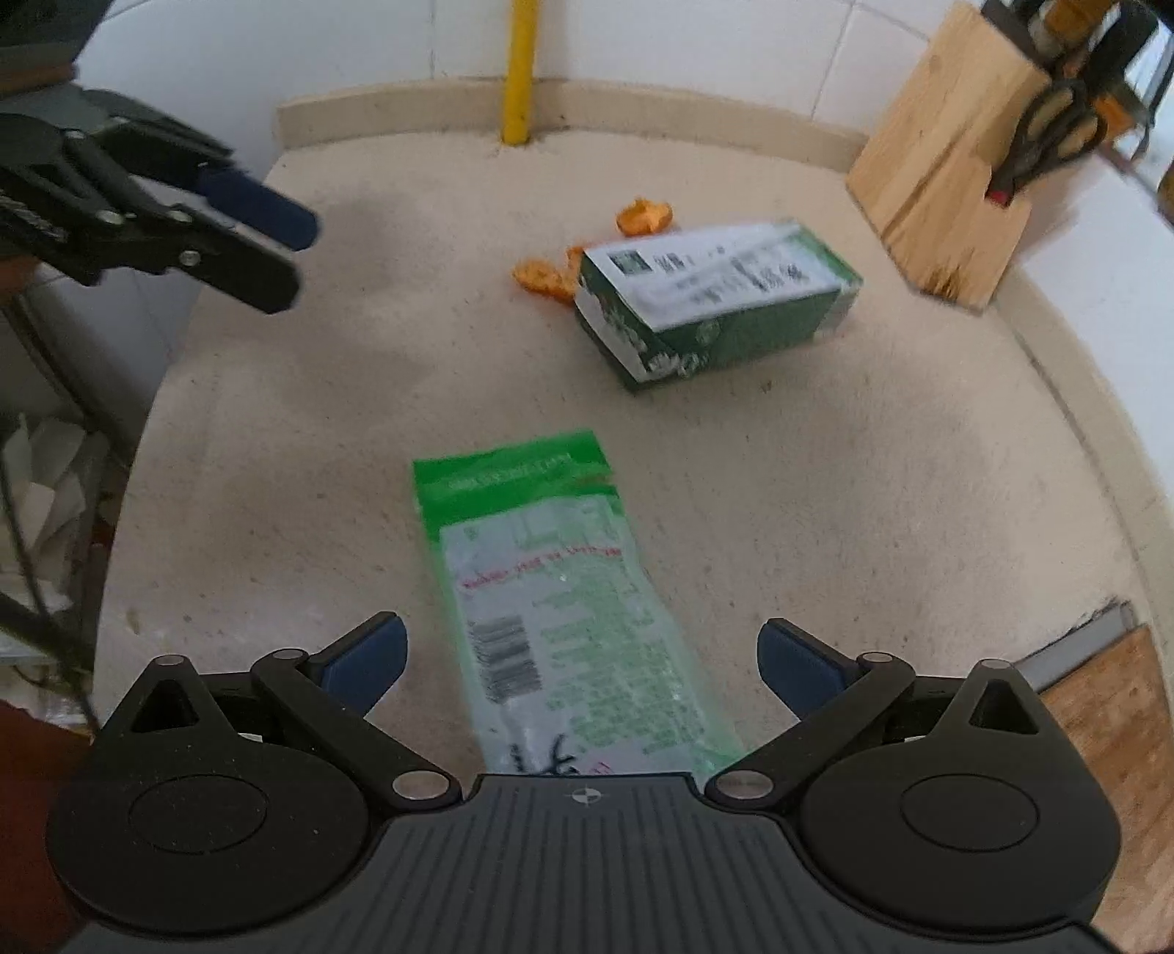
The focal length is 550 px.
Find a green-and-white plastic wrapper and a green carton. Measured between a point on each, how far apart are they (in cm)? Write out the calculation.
Green-and-white plastic wrapper: pixel (558, 588), depth ≈ 16.9 cm
Green carton: pixel (712, 301), depth ≈ 19.8 cm
Gap across the image ≈ 11.9 cm
Depth gap = 19.8 - 16.9 = 2.9 cm
Straight-line distance = √(gap across the image² + depth gap²) = √(11.9² + 2.9²) = 12.2 cm
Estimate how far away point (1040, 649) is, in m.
0.183
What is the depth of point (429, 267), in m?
0.249
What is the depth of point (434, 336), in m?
0.224
